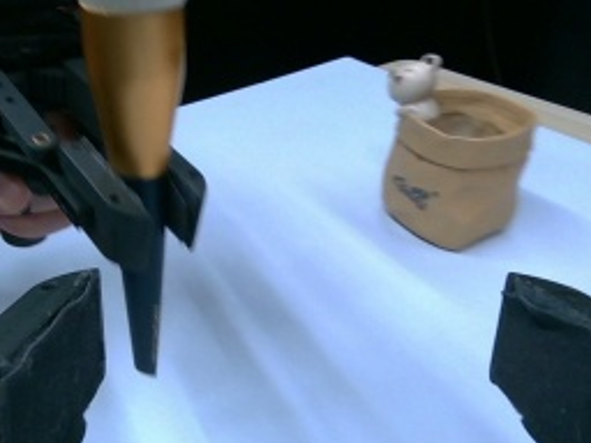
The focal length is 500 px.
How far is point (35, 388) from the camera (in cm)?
7.2
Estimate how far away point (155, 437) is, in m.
0.235
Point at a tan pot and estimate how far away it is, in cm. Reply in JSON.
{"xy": [458, 158], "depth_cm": 27.4}
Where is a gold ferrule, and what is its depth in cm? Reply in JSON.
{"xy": [132, 42], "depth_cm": 14.3}
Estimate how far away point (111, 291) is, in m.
0.315
